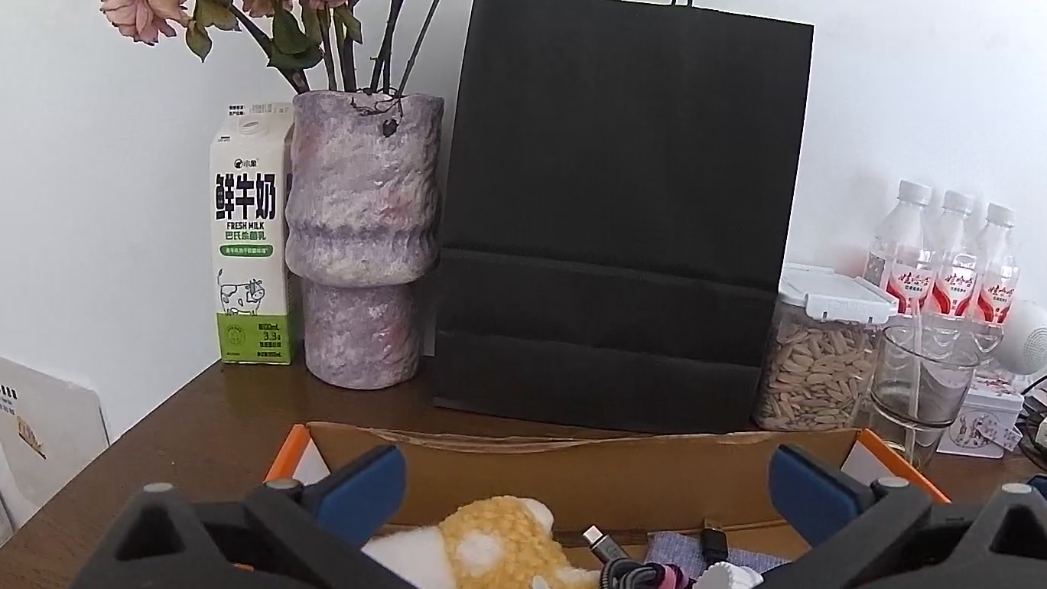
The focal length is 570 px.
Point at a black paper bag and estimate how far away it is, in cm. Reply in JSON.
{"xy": [629, 142], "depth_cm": 39.6}
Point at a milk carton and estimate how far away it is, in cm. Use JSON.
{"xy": [250, 153], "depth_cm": 40.9}
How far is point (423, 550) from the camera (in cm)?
21.8
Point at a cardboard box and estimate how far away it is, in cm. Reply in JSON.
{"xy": [632, 488], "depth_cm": 30.7}
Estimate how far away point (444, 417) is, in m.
0.440
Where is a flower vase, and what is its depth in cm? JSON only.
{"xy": [365, 194], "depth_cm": 39.3}
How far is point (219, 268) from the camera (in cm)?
42.9
